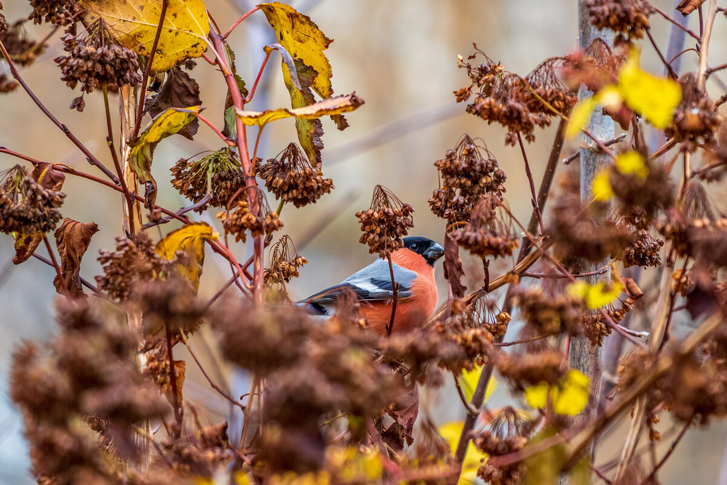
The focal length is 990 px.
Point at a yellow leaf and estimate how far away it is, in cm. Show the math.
Location: (302, 111)
Endpoints: (240, 118), (362, 101)
Size in pixels = √((362 - 240)² + (118 - 101)²) = 123 px
True size ≈ 9.1 cm
Depth = focal length × true size / size in pixels = 990 × 9.1 / 123 = 73.2 cm
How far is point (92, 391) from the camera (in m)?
0.59
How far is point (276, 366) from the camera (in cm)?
58.0
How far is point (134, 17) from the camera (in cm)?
83.3
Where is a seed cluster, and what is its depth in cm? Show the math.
Location: (514, 97)
Endpoints: (456, 91), (571, 107)
Size in pixels = √((571 - 456)² + (107 - 91)²) = 116 px
True size ≈ 9.5 cm
Depth = focal length × true size / size in pixels = 990 × 9.5 / 116 = 81.1 cm
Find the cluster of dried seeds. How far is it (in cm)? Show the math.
Location: (465, 180)
Endpoints: (442, 217), (486, 148)
Size in pixels = √((486 - 442)² + (217 - 148)²) = 82 px
True size ≈ 7.1 cm
Depth = focal length × true size / size in pixels = 990 × 7.1 / 82 = 85.7 cm
